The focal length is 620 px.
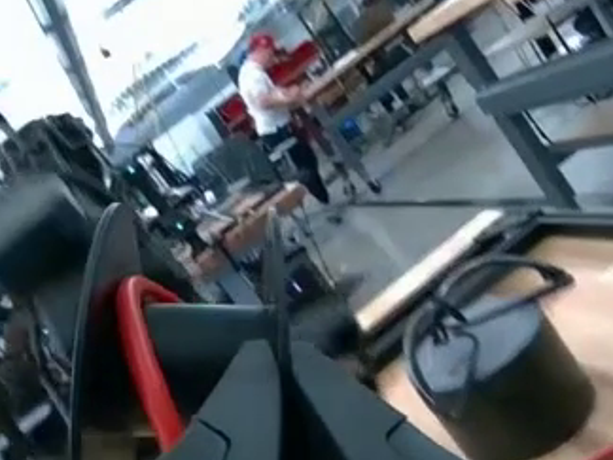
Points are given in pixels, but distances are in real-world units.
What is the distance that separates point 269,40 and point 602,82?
405.7 centimetres

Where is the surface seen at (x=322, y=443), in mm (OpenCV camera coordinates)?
(2, 27, 77)

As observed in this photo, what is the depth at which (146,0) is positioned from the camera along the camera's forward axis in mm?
5132

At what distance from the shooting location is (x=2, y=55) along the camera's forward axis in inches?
174.26

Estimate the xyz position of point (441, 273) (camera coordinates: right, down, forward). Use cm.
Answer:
(15.6, 5.3, 75.3)

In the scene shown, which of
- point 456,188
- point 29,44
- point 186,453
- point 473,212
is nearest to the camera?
point 186,453

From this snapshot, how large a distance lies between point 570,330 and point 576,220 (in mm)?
167

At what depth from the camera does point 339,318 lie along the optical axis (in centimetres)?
26.6

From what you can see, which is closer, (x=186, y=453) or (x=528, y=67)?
(x=186, y=453)

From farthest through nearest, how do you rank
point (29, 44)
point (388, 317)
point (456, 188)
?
1. point (29, 44)
2. point (456, 188)
3. point (388, 317)

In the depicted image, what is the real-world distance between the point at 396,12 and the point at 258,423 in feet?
18.651

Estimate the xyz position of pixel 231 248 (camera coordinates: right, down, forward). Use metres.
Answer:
(-0.269, 0.068, 2.165)

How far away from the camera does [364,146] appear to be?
555.0cm

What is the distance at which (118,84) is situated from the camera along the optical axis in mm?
5052

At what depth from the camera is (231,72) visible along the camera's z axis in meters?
5.335

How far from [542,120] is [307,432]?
2222 mm

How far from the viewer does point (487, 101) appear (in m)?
2.082

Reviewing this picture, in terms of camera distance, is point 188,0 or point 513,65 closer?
point 513,65

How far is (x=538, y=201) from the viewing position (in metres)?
3.018

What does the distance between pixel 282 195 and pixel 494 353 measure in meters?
1.793

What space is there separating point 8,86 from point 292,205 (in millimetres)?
3405

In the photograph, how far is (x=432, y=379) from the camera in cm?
43.8

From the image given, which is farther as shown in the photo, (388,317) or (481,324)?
(388,317)
